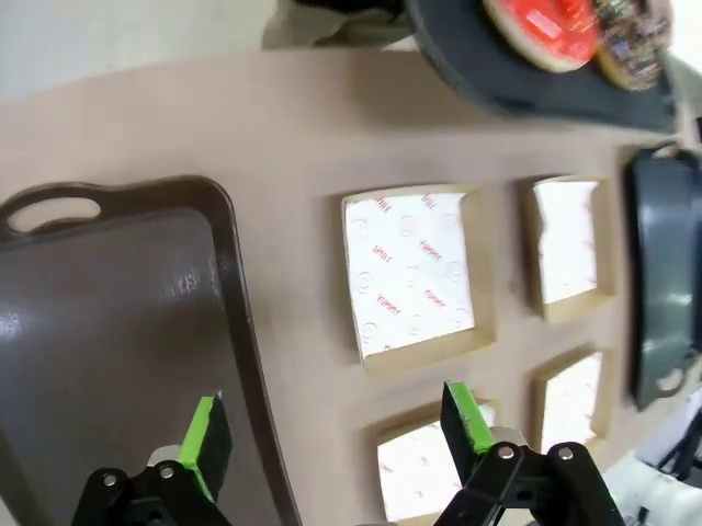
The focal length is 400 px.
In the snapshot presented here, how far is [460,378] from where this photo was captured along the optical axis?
37.2cm

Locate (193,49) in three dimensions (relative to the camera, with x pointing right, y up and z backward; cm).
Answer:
(-41.3, 60.5, -91.9)

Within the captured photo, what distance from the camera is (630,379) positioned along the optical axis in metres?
0.472

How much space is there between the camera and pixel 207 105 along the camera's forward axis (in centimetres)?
28.5

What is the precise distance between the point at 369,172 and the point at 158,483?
28.9cm

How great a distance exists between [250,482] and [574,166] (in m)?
0.482

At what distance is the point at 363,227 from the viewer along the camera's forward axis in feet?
1.068

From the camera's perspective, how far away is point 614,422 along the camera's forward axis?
47.4 centimetres

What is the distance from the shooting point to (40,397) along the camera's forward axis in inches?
9.95

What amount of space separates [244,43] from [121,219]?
0.917 meters

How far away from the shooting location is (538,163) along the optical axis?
38.7 cm

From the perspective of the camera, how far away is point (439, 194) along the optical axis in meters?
0.346

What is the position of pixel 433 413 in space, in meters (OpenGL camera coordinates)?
(0.088, -0.140, -0.366)

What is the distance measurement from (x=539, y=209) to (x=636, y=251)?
0.242 meters

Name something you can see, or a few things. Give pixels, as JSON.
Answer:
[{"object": "red donut", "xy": [544, 21]}]

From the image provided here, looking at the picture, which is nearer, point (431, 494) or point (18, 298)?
point (18, 298)

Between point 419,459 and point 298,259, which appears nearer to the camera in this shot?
point 298,259
